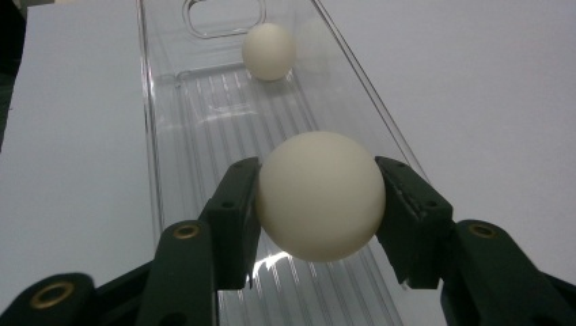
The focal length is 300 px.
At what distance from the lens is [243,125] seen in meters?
0.208

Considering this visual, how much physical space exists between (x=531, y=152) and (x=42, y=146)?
339mm

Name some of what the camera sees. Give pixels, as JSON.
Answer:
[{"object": "cream-white ball", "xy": [318, 197]}]

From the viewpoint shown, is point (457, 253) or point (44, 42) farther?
point (44, 42)

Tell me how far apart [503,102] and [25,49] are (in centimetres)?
38.9

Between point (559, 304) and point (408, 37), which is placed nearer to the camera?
point (559, 304)

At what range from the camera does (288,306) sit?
15.1 centimetres

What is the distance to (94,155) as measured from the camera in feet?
0.633

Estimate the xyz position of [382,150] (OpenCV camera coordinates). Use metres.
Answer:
(0.066, -0.009, 0.203)

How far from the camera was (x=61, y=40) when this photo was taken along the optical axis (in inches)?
9.72

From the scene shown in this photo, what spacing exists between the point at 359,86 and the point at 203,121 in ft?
0.405

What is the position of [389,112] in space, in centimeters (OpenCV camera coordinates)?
(7.7, -3.8, 22.1)

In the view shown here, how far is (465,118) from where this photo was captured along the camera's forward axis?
222 millimetres

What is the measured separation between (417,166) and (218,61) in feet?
0.551

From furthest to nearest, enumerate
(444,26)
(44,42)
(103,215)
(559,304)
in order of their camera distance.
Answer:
(444,26), (44,42), (103,215), (559,304)

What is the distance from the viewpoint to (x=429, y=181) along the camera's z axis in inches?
7.54

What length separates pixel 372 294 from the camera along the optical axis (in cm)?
15.5

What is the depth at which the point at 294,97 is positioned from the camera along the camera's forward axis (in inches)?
8.80
